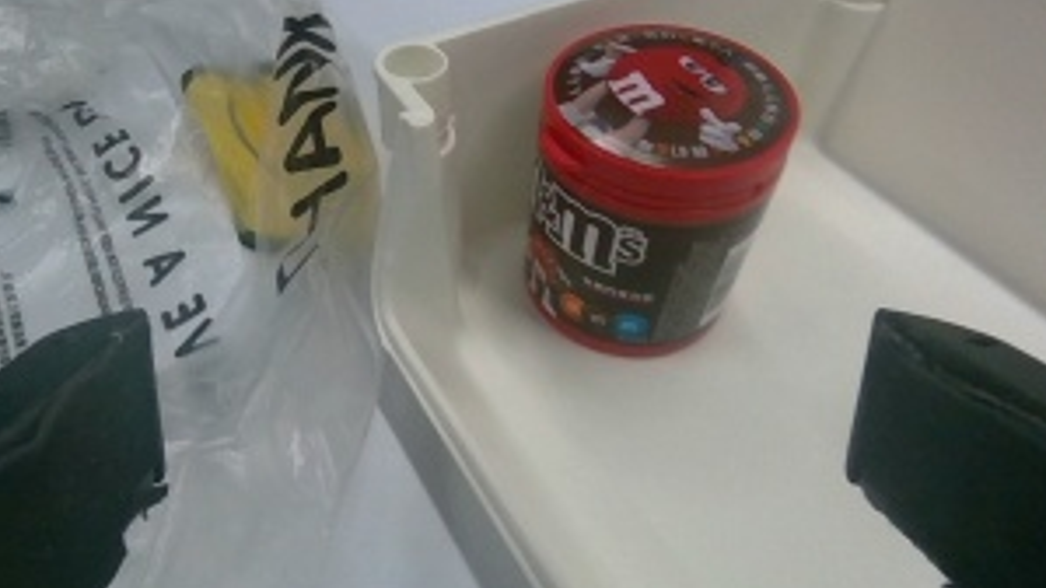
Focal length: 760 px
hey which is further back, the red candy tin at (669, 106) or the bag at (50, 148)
the bag

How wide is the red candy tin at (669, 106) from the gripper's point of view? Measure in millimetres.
around 57 mm

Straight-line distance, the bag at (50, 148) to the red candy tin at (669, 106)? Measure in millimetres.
around 221 mm

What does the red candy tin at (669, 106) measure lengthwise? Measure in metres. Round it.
around 0.09 m

